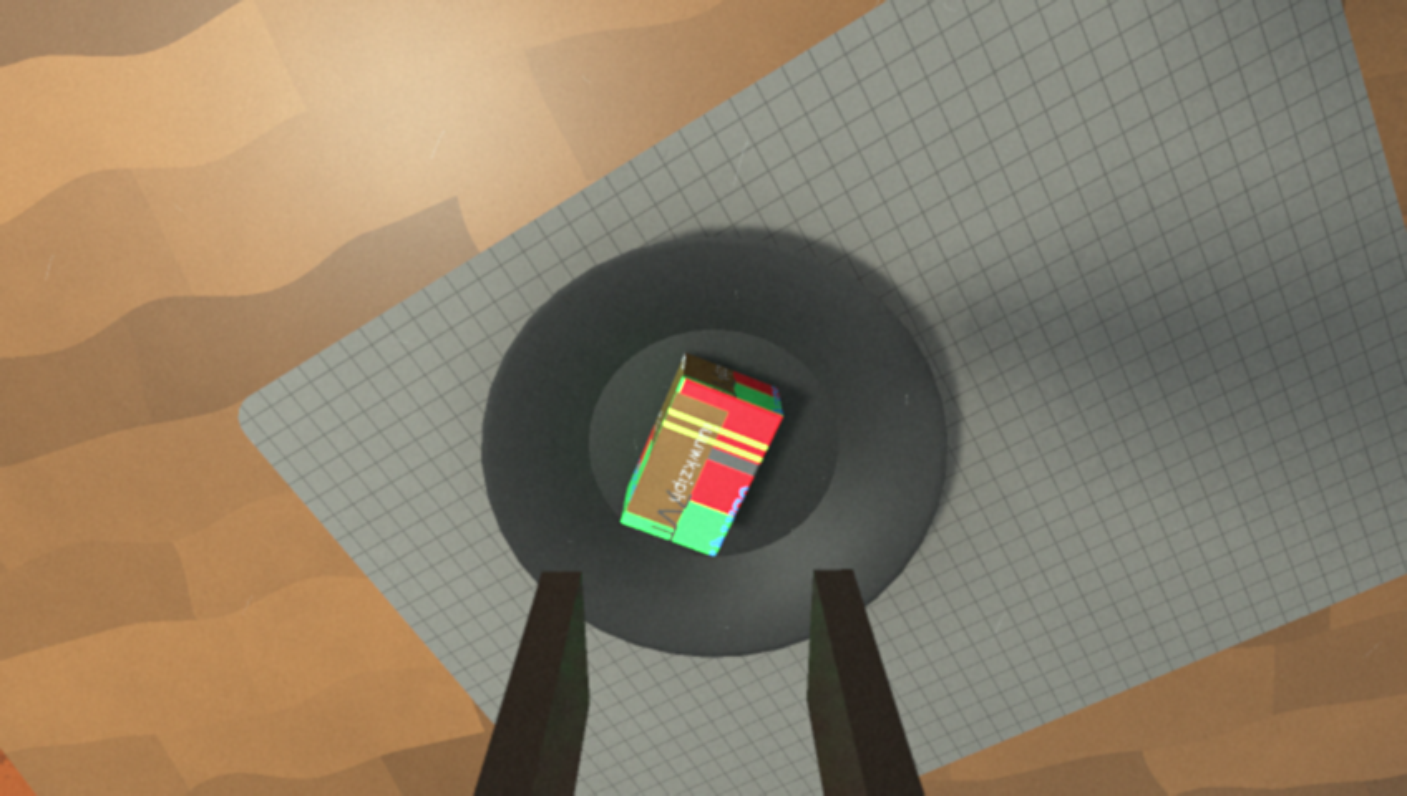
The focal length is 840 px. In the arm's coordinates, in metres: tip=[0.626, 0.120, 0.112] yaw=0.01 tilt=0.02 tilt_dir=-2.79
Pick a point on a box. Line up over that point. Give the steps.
Box: pixel (702, 455)
Going straight down, the gripper lands at: (707, 298)
Error right in the picture ≈ -0.001 m
Error up in the picture ≈ -0.050 m
Picture right, in the arm's axes = (cos(yaw), sin(yaw)) = (cos(0.01), sin(0.01)) = (1.000, 0.010)
Picture up, in the arm's axes = (-sin(yaw), cos(yaw)) = (-0.010, 1.000)
Move = error right * picture right + error up * picture up = -0.001 * (1.000, 0.010) + (-0.050) * (-0.010, 1.000) = (-0.001, -0.050) m
New position = tip + move = (0.626, 0.120) + (-0.001, -0.050) = (0.625, 0.070) m
Distance to move = sqrt((-0.001)^2 + (-0.050)^2) = 0.050 m
Already lined up (within 0.02 m)? 0.050 >= 0.02, so no
